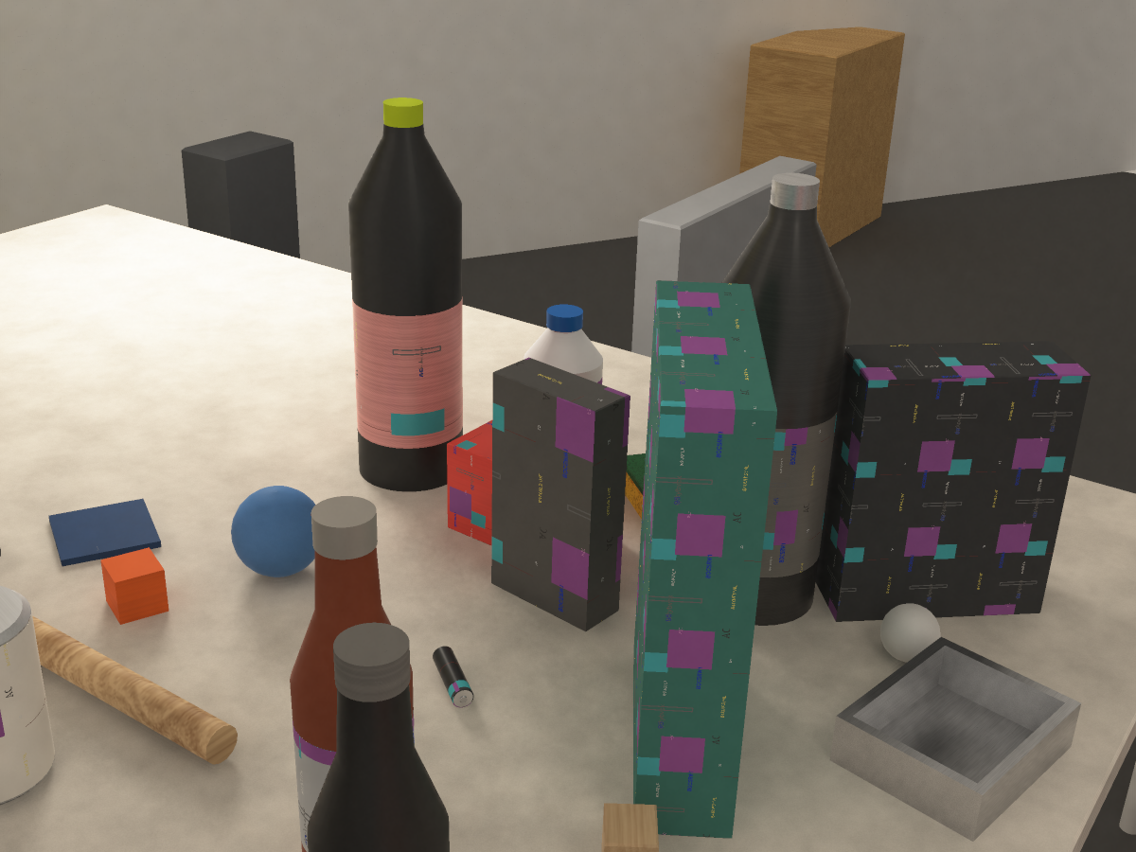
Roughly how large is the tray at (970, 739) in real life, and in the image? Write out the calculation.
Real size ≈ 10.7 cm
Opposite edges: (876, 686), (1038, 778)
Apparent size = sqrt((1038 - 876)^2 + (778 - 686)^2) = 186 px
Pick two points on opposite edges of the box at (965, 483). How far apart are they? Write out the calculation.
Real size ≈ 16.2 cm
Opposite edges: (831, 467), (1064, 496)
Apparent size = sqrt((1064 - 831)^2 + (496 - 467)^2) = 235 px
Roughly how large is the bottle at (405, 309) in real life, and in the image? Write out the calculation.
Real size ≈ 31.7 cm
Opposite edges: (404, 97), (407, 491)
Apparent size = sqrt((407 - 404)^2 + (491 - 97)^2) = 394 px
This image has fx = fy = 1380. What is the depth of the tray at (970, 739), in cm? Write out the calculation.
Distance = focal length * real size / apparent size = 1380 * 10.7 / 186 = 79.4 cm
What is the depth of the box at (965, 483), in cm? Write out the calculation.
Distance = focal length * real size / apparent size = 1380 * 16.2 / 235 = 95.1 cm
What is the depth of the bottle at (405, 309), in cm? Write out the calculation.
Distance = focal length * real size / apparent size = 1380 * 31.7 / 394 = 111.0 cm
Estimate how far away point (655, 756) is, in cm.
76.0
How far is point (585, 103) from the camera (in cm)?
383.5
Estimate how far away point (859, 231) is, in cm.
419.6
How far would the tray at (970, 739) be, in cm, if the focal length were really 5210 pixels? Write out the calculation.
Distance = focal length * real size / apparent size = 5210 * 10.7 / 186 = 299.7 cm
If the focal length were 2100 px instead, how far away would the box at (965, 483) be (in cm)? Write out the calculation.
Distance = focal length * real size / apparent size = 2100 * 16.2 / 235 = 144.8 cm
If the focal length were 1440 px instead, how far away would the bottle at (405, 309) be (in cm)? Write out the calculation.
Distance = focal length * real size / apparent size = 1440 * 31.7 / 394 = 115.9 cm
